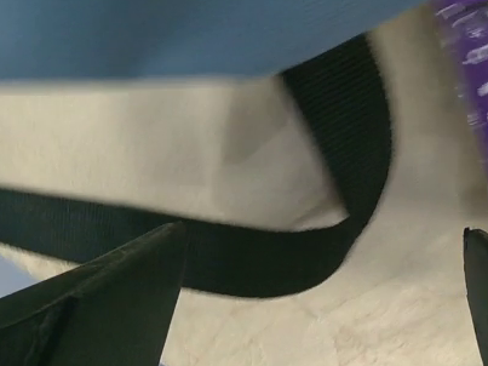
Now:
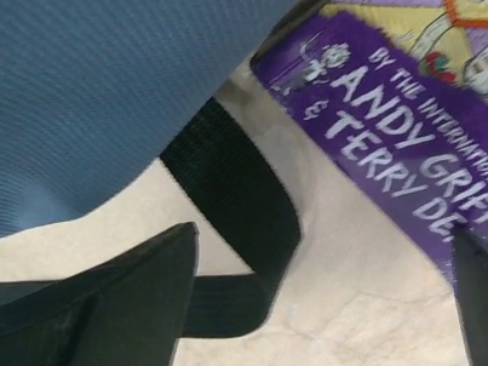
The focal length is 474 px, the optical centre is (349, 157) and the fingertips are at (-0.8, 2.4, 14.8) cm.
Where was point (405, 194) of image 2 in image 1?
out of view
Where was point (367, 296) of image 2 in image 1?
[403, 281]
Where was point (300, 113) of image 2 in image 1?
[461, 54]
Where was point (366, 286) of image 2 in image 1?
[409, 270]
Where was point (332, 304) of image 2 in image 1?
[358, 283]
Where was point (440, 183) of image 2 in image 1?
out of view
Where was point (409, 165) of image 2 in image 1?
out of view
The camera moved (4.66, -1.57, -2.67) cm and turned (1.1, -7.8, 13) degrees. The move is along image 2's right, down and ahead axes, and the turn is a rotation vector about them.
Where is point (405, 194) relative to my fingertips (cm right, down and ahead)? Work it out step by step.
In image 1: out of view, so can't triangulate
Depth ≈ 13.9 cm
Right of the camera = (x − centre x) × depth ÷ focal length = (405 − 349) × 13.9 ÷ 474 = 1.6 cm
Down from the camera = (y − centre y) × depth ÷ focal length = (194 − 157) × 13.9 ÷ 474 = 1.1 cm
Offset = (right, down, depth) − fingertips = (1.6, 1.1, 13.9) − (-0.8, 2.4, 14.8) = (2.4, -1.3, -0.9) cm
Is that point where the fingertips would close? maybe
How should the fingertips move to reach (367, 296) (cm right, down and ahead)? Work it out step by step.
In image 1: (403, 281)
Lens distortion: small
With the camera's turn undone = (403, 281) rotated by (-1.1, 7.8, -13) degrees = (499, 271)
Shift in x = 499 − 367 = 132 px
Pixels from centre = 499 − 349 = 150 px
Depth = (focal length × move right − pixels from centre × move ahead) ÷ shift = (474 × 4.66 − 150 × (-2.67)) ÷ 132 = (2208.84 − (-400.5)) ÷ 132 = 2609.34 ÷ 132 = 19.8 cm
Right of the camera = (x − centre x) × depth ÷ focal length = (367 − 349) × 19.8 ÷ 474 = 0.8 cm
Down from the camera = (y − centre y) × depth ÷ focal length = (296 − 157) × 19.8 ÷ 474 = 5.8 cm
Offset = (right, down, depth) − fingertips = (0.8, 5.8, 19.8) − (-0.8, 2.4, 14.8) = (1.6, 3.4, 5.0) cm
Is that point where the fingertips would close? no
